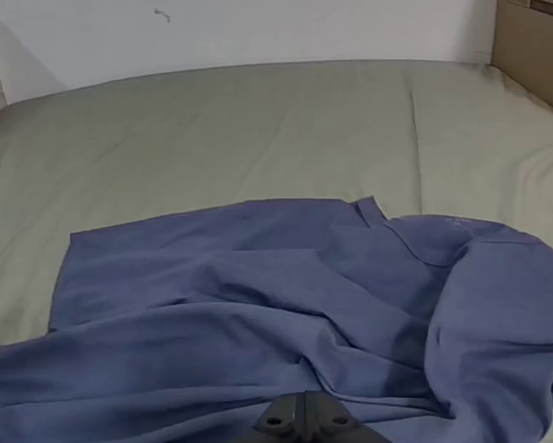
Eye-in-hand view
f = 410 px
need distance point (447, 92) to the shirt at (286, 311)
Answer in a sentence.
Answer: The actual distance between point (447, 92) and the shirt at (286, 311) is close to 26.7 in.
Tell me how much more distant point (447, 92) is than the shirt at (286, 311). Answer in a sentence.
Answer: Seen from the camera, point (447, 92) lies further off than the shirt at (286, 311) by about 18.7 in.
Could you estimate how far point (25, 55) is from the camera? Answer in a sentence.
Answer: The camera sees point (25, 55) at a depth of 41.0 in.
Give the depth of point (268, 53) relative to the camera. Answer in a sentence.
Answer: The depth of point (268, 53) is 41.5 in.
